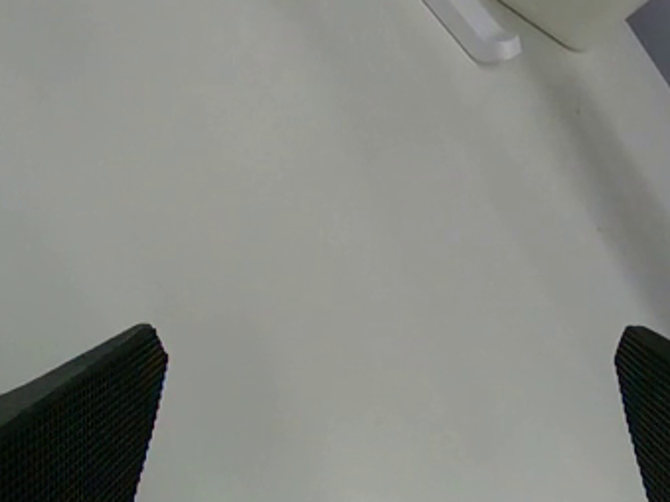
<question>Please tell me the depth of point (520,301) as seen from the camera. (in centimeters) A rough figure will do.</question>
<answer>Around 49 centimeters.</answer>
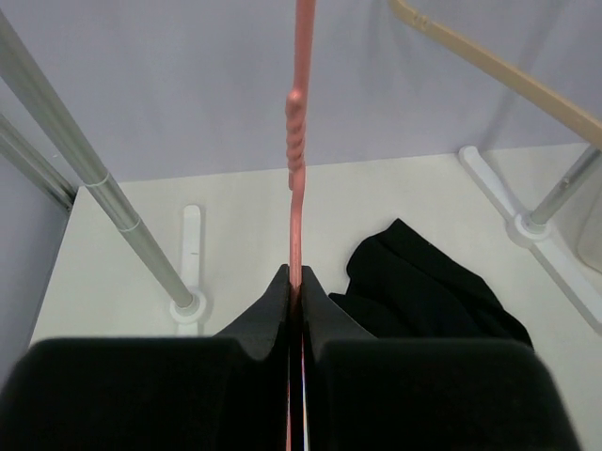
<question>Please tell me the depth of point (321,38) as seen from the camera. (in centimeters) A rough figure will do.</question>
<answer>Around 48 centimeters.</answer>
